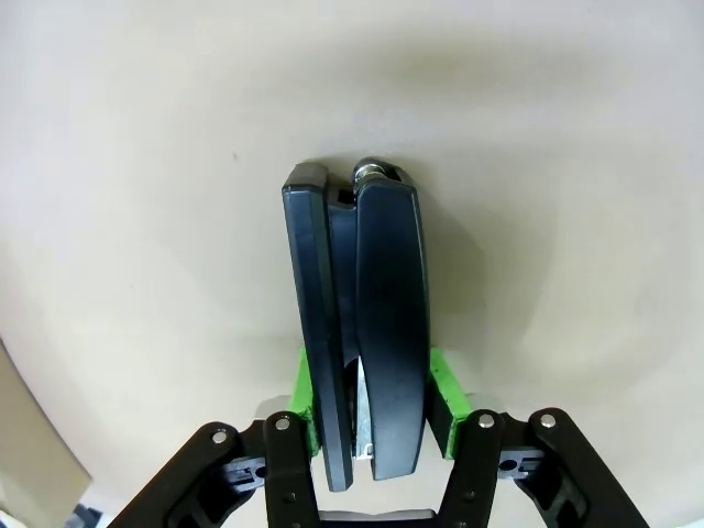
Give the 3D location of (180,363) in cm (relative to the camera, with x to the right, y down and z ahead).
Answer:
(-7.9, 4.2, 17.1)

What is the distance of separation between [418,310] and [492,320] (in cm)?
4.2

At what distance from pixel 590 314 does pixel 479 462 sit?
0.257ft

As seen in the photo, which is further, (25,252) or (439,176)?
(25,252)

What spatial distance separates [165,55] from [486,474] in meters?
0.156

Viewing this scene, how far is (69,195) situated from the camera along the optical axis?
0.142 metres

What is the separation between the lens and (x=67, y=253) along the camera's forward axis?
156mm

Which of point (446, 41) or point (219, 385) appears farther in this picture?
point (219, 385)

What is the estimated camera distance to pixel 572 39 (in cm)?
9.1

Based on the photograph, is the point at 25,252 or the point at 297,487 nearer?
the point at 297,487

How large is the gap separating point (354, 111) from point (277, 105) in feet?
0.080

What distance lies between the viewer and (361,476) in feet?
0.614

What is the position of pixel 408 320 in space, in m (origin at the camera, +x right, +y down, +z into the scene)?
(0.016, 0.013, 0.110)

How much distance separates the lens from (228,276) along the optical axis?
14.6cm

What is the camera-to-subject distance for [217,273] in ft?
0.479

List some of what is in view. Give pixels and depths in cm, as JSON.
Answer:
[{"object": "smooth black stapler", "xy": [373, 276], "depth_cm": 10.3}]

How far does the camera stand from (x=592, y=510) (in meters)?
0.064

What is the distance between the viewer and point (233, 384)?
0.171 meters
